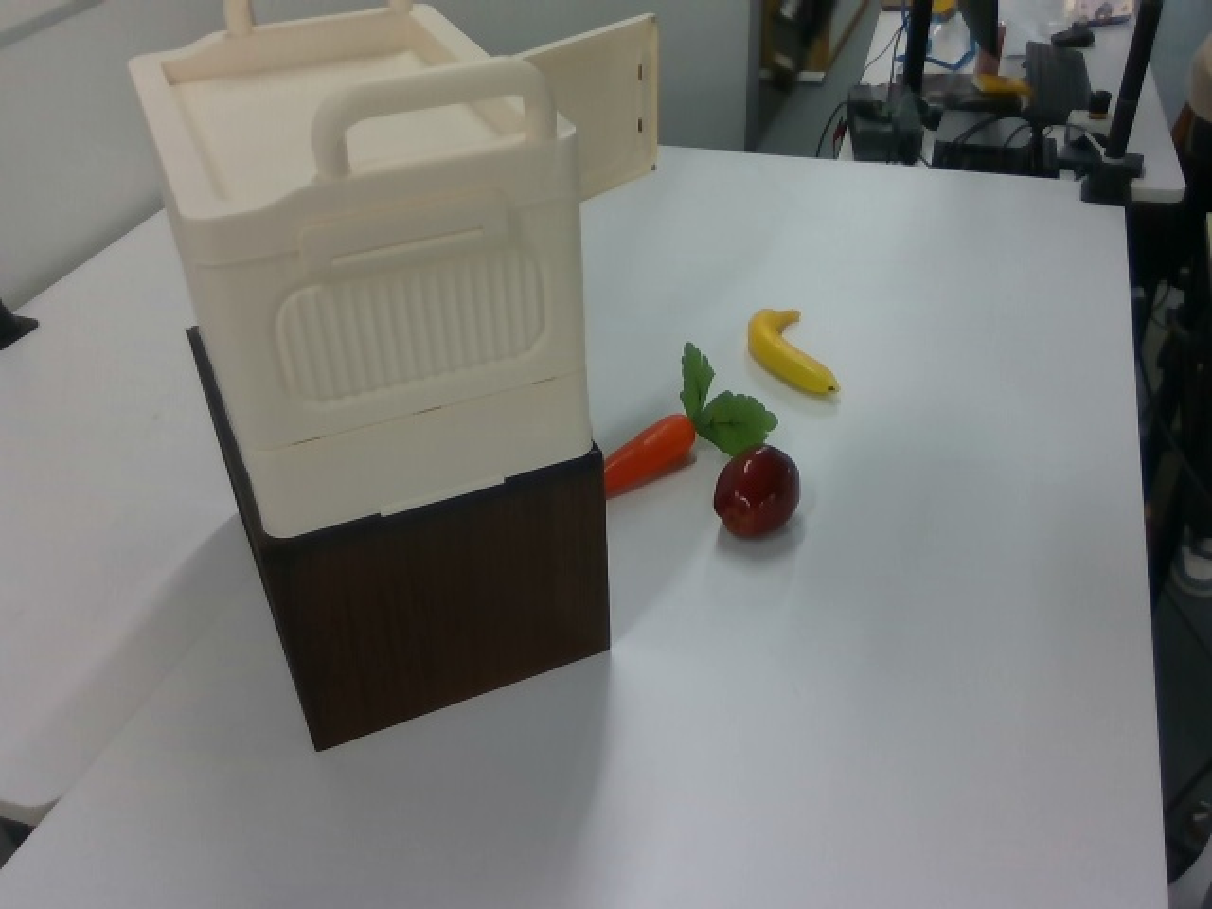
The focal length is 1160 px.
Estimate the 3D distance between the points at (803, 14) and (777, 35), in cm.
2.9
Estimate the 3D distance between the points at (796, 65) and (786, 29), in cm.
7.1
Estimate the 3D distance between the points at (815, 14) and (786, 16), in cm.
4.3
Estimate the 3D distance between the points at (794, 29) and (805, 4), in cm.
2.7
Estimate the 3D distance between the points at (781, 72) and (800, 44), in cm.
4.8
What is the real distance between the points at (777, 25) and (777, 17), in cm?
0.7
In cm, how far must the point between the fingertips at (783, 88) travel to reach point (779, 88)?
0.8
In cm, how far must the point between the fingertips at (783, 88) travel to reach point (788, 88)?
1.2
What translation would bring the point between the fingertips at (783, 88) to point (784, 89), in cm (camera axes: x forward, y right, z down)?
-1.3, 0.0, 0.6
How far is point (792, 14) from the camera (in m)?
0.988
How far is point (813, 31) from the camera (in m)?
1.028
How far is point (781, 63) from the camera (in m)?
1.063
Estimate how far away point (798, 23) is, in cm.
98.5
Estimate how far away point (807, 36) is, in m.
1.034
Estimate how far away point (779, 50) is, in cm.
103.8
